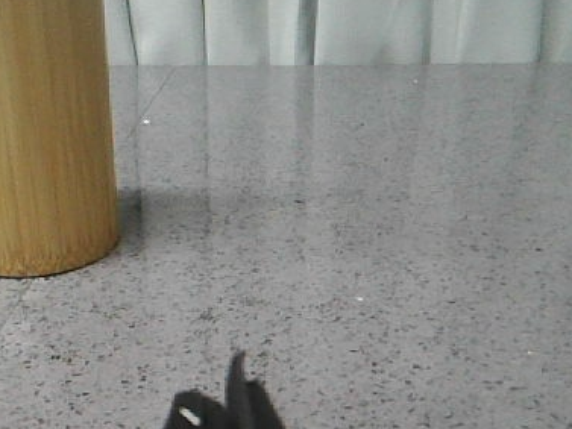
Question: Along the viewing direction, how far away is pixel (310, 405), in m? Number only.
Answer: 0.257

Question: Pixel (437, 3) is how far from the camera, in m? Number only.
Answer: 0.735

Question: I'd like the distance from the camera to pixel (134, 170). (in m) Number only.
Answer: 0.474

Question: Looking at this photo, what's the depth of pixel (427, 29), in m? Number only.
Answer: 0.746

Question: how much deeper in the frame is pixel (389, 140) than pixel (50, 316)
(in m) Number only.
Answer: 0.229

